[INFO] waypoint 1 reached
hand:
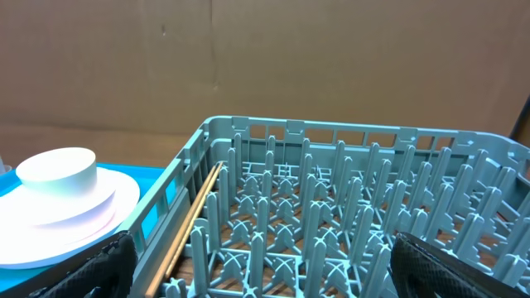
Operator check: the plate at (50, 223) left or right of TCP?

Left, I think.

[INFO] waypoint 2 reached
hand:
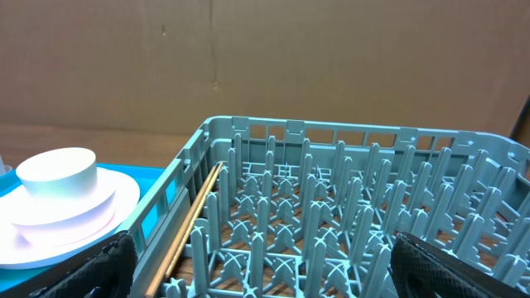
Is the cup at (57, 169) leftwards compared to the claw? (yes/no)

yes

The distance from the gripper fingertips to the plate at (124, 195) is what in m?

I estimate 0.340 m.

